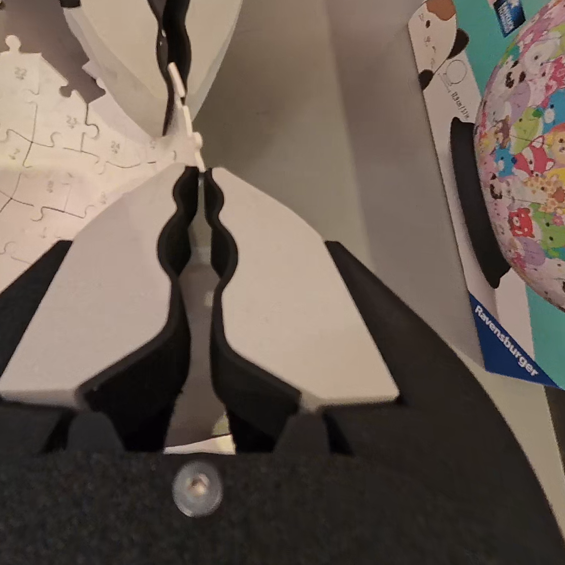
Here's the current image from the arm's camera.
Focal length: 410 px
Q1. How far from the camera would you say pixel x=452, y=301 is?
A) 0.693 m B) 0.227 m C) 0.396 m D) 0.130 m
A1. B

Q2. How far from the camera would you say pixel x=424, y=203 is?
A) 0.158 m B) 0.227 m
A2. B

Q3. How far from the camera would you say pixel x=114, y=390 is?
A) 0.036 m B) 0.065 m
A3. B

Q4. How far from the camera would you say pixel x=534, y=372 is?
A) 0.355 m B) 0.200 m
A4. B

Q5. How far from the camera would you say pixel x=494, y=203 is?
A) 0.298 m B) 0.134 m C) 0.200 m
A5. C

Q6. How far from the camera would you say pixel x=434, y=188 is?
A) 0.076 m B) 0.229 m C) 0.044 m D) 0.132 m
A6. B

